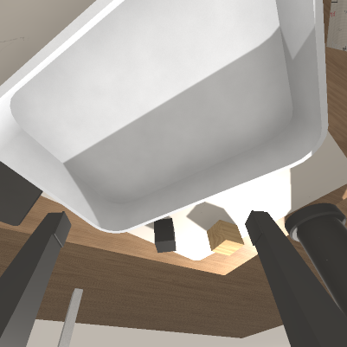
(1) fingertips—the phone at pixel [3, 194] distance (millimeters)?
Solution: It measures 283 mm.
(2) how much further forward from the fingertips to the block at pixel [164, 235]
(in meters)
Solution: Approximately 0.106 m.
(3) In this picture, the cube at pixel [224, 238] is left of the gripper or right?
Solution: Pretty sure it's right.
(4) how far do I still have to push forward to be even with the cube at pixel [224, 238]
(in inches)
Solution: 4.1 in from the fingertips.
